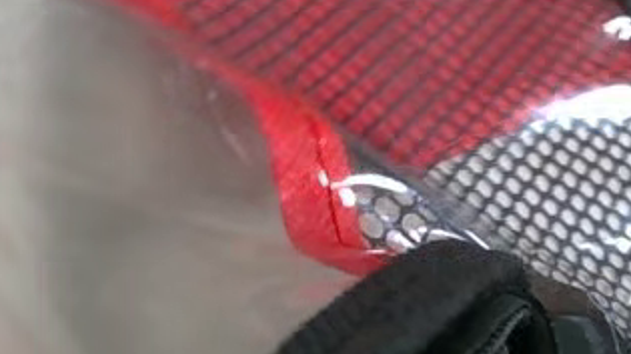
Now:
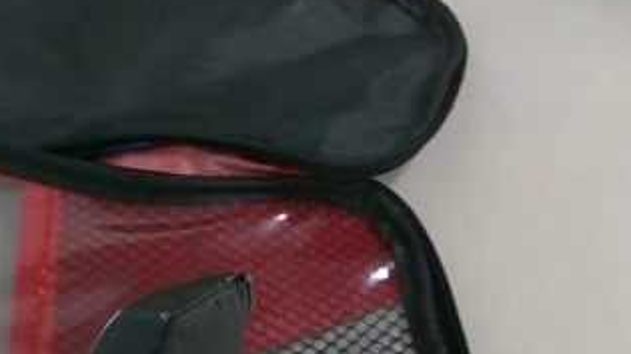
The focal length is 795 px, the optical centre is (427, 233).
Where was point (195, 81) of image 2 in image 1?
out of view
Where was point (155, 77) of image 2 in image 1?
out of view
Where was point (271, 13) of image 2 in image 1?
out of view
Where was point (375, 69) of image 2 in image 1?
out of view
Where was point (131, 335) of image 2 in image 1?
on the gripper
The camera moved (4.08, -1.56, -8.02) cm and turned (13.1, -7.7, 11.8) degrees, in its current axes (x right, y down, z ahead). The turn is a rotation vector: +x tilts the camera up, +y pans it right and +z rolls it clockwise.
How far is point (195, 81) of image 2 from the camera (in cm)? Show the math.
Same point in image 1: out of view, so can't triangulate
Depth by eye ≈ 27.0 cm
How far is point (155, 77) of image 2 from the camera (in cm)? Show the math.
Same point in image 1: out of view, so can't triangulate
Depth by eye ≈ 26.9 cm
